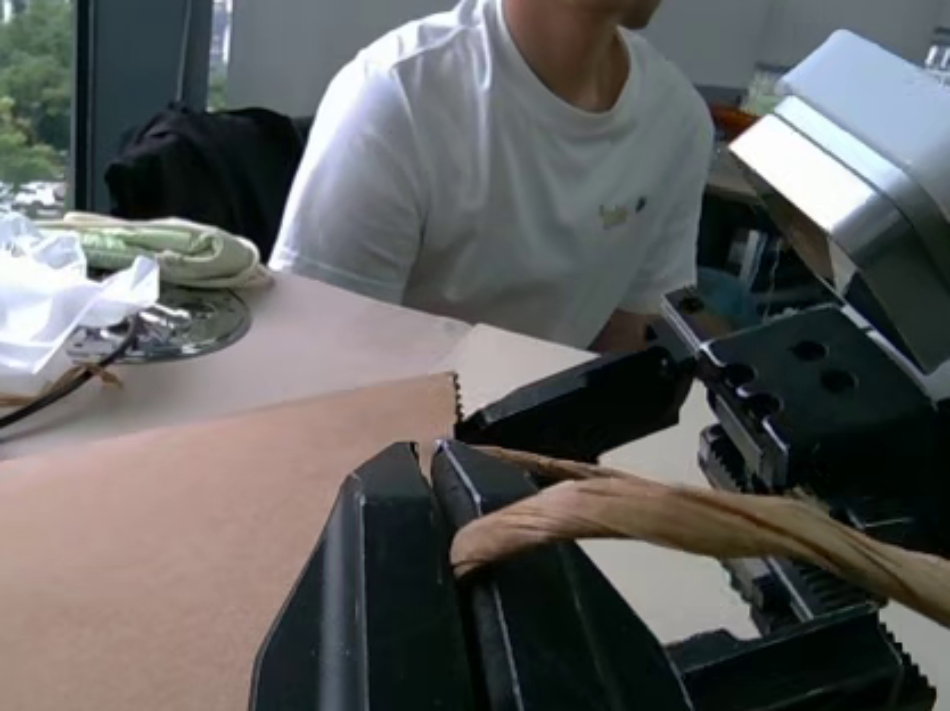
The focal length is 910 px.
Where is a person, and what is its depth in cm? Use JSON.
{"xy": [538, 151], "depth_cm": 81.7}
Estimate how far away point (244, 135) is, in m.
1.000
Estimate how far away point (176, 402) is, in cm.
52.4
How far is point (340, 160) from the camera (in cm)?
84.6
